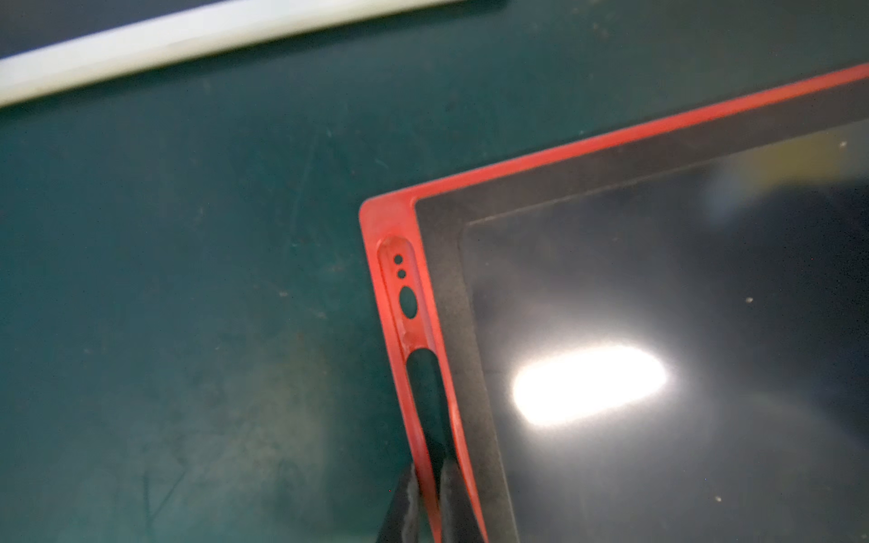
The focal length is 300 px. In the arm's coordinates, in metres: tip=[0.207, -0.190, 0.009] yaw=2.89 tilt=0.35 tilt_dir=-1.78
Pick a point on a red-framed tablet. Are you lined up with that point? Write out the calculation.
Red-framed tablet: pixel (421, 221)
Where the gripper would land: (429, 465)
Error right in the picture ≈ -0.002 m
Error up in the picture ≈ 0.070 m
Picture right, in the arm's axes = (cos(yaw), sin(yaw)) = (cos(2.89), sin(2.89)) = (-0.969, 0.249)
Picture up, in the arm's axes = (-sin(yaw), cos(yaw)) = (-0.249, -0.969)
Move = error right × picture right + error up × picture up = -0.002 × (-0.969, 0.249) + 0.070 × (-0.249, -0.969) = (-0.015, -0.068) m
Target = tip + move = (0.207, -0.190) + (-0.015, -0.068) = (0.192, -0.258) m
Length of the move = √((-0.015)² + (-0.068)²) = 0.070 m
Lined up (within 0.02 m)? 0.070 ≥ 0.02, so no
